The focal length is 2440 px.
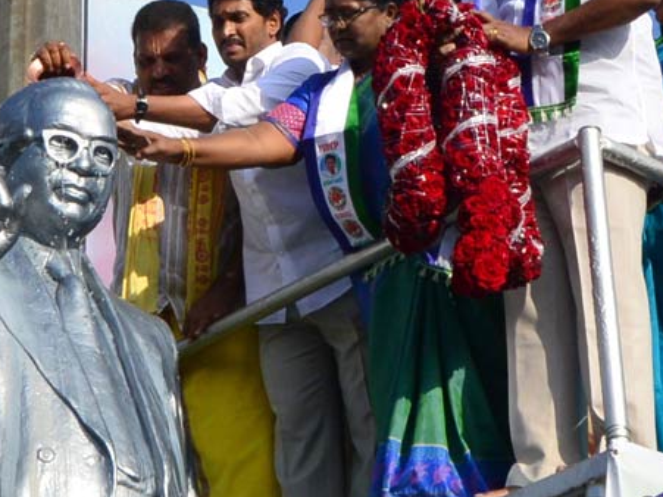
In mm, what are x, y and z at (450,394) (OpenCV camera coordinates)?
(323, 397, 6635)

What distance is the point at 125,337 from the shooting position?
5294 millimetres

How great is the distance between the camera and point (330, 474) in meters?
7.07

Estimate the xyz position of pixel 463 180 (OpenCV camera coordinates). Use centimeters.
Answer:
(34, -18, 635)

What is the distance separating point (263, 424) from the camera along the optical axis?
7.25 meters

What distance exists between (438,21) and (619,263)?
0.82 meters

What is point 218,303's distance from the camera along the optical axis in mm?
7426

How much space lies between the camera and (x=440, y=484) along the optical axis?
6496 mm

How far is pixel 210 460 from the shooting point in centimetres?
727

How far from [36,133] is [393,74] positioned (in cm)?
163

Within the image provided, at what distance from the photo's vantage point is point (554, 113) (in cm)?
668

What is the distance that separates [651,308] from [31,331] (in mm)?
2237

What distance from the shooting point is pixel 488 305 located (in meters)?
6.81

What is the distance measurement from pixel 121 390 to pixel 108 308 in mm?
228

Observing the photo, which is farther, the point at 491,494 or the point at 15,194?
the point at 491,494

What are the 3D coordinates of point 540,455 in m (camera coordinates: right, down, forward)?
(0.54, 0.53, 6.33)

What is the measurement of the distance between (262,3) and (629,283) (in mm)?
1876

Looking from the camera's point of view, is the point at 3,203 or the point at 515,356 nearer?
the point at 3,203

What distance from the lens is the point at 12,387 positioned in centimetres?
499

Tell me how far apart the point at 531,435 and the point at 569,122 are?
2.92ft

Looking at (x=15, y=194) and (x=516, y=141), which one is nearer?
(x=15, y=194)
